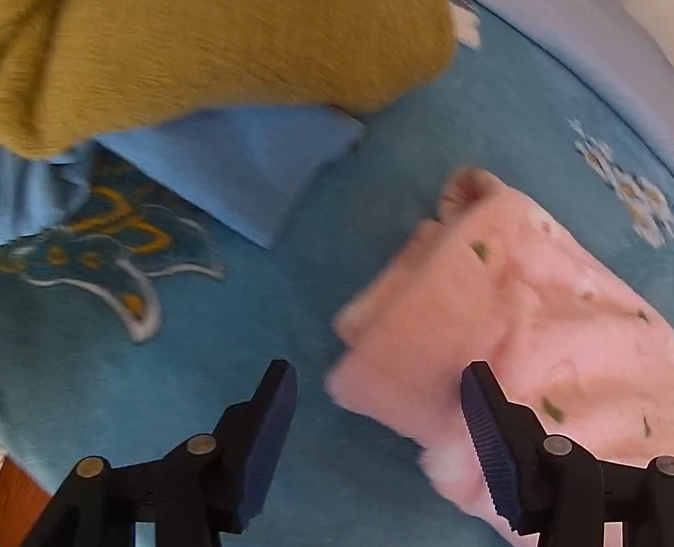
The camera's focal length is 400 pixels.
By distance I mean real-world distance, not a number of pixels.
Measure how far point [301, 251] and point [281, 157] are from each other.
~2.1 inches
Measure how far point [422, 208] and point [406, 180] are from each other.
~0.9 inches
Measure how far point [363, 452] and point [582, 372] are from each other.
~5.3 inches
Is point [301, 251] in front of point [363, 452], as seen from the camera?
No.
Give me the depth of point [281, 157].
8.3 inches or so.
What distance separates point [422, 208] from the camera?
Around 10.1 inches.
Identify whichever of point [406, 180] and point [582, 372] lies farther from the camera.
Point [406, 180] is more distant.
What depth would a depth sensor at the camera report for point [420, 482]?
Around 7.2 inches.
